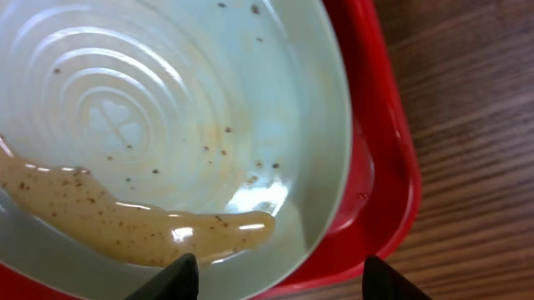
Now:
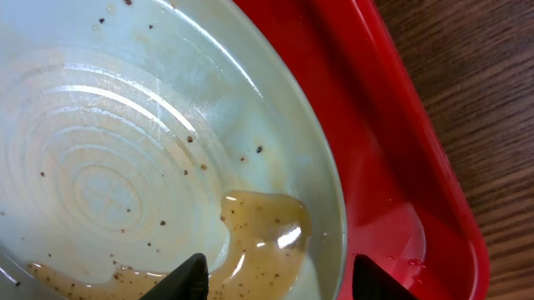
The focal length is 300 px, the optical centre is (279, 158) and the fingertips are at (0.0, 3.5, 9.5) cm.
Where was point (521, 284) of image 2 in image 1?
[444, 220]
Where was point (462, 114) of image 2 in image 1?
[416, 63]
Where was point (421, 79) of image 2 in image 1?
[387, 26]
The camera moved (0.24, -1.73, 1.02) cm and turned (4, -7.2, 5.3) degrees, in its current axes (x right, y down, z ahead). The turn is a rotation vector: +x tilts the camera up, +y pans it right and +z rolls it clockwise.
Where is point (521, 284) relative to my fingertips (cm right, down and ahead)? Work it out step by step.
In image 1: (444, 220)
Lens distortion: small
Corrected for the turn = (444, 220) rotated by (-4, 7.2, -5.3) degrees = (507, 229)
Parallax in y = 229 − 284 = -55 px
Pixels from centre = 229 − 158 = 71 px
Depth = (focal length × move down − pixels from centre × move ahead) / parallax = (300 × (-1.73) − 71 × 1.02) / (-55) = (-519 − 72.42) / (-55) = -591.42 / (-55) = 10.8 cm
Right of the camera = (x − centre x) × depth / focal length = (521 − 279) × 10.8 / 300 = 8.7 cm
Down from the camera = (y − centre y) × depth / focal length = (284 − 158) × 10.8 / 300 = 4.5 cm
From the fingertips = (right, down, depth) − fingertips = (8.7, 4.5, 10.8) − (0.0, 3.5, 9.5) = (8.7, 1.0, 1.3) cm
Would closing now pinch that exact spot? no
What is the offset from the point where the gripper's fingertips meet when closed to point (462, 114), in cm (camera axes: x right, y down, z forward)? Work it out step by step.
In image 1: (416, 63)
Lens distortion: small
Corrected for the turn = (416, 63) rotated by (-4, 7.2, -5.3) degrees = (452, 66)
Parallax in y = 66 − 114 = -48 px
Pixels from centre = 66 − 158 = -92 px
Depth = (focal length × move down − pixels from centre × move ahead) / parallax = (300 × (-1.73) − (-92) × 1.02) / (-48) = (-519 − (-93.84)) / (-48) = -425.16 / (-48) = 8.9 cm
Right of the camera = (x − centre x) × depth / focal length = (462 − 279) × 8.9 / 300 = 5.4 cm
Down from the camera = (y − centre y) × depth / focal length = (114 − 158) × 8.9 / 300 = -1.3 cm
From the fingertips = (right, down, depth) − fingertips = (5.4, -1.3, 8.9) − (0.0, 3.5, 9.5) = (5.4, -4.8, -0.6) cm
Would closing now pinch that exact spot? no
